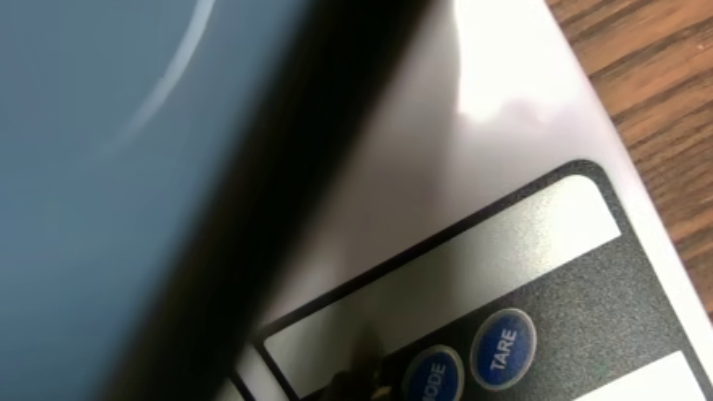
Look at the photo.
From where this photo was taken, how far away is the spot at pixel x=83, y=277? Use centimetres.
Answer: Roughly 10.9 centimetres
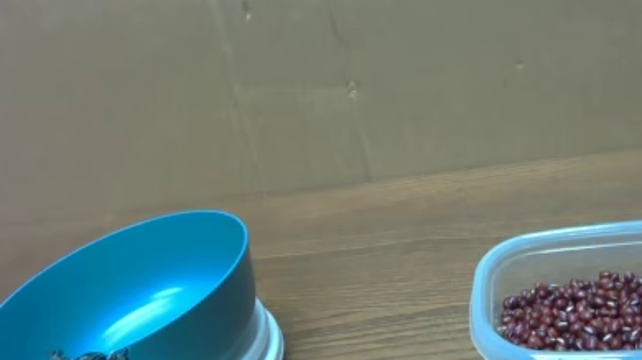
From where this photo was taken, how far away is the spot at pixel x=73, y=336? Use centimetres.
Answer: Roughly 40.5 centimetres
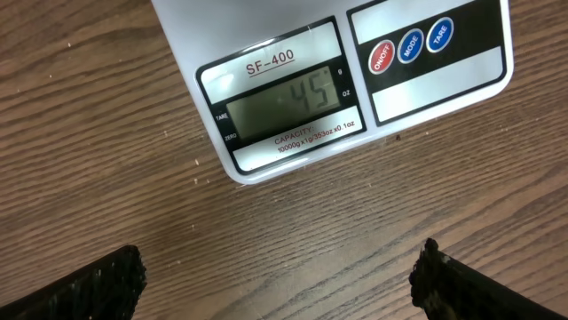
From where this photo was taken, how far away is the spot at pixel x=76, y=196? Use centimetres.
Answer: Roughly 16.2 centimetres
